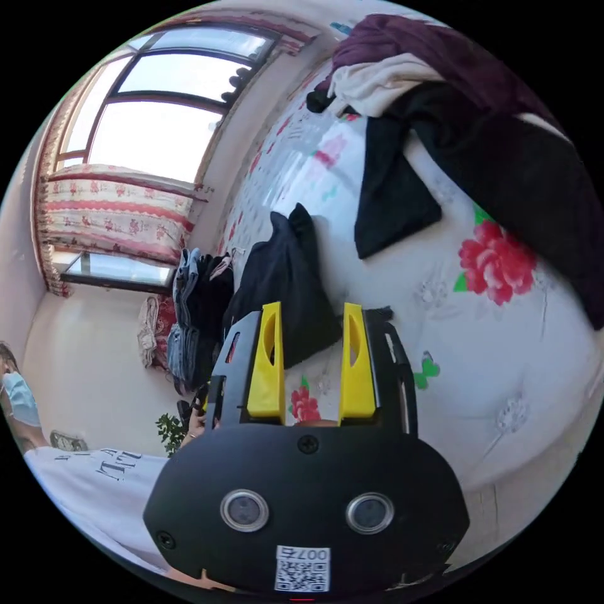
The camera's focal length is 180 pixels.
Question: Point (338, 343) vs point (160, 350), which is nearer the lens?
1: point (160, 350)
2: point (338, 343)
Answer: 2: point (338, 343)

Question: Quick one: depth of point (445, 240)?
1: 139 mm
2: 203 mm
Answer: 1: 139 mm

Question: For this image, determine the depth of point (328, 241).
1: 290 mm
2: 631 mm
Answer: 1: 290 mm

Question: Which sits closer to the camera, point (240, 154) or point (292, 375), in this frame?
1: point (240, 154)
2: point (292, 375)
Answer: 2: point (292, 375)

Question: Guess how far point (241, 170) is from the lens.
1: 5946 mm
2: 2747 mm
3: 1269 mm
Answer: 3: 1269 mm

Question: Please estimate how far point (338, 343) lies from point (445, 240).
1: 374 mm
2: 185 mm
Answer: 2: 185 mm

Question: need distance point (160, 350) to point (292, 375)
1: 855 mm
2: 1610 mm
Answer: 2: 1610 mm

